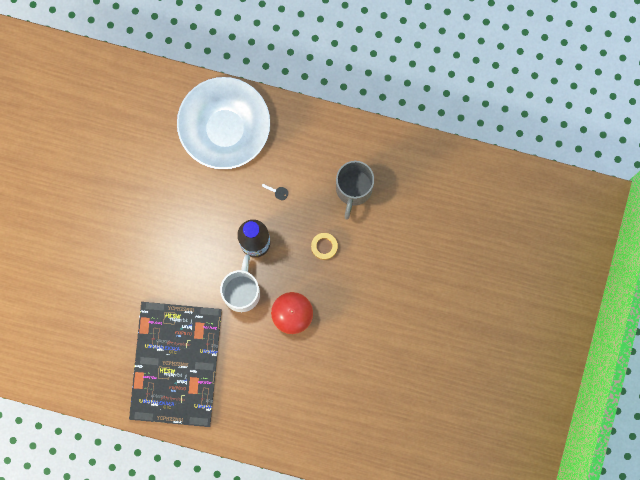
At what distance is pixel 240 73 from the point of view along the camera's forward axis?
4706 millimetres

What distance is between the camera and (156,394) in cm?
375.9

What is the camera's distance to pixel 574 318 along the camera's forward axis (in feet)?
12.43

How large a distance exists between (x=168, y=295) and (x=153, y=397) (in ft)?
0.67

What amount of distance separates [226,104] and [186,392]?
1.902 ft

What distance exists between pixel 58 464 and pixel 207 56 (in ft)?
3.47

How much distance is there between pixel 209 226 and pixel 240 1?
1.08 m

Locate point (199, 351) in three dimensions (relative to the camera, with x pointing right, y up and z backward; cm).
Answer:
(-23.7, -22.0, -376.8)

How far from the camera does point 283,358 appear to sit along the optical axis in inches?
148.81

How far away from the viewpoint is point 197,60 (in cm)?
471.0

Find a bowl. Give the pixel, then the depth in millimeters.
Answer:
(223, 123), 3827 millimeters

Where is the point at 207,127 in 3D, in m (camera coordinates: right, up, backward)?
(-0.225, 0.225, -3.826)

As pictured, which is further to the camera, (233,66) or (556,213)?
(233,66)

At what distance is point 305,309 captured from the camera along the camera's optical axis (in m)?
3.72

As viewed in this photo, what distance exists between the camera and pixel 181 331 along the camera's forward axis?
377.2cm

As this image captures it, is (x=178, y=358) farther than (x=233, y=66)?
No

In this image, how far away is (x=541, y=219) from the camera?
3810 millimetres
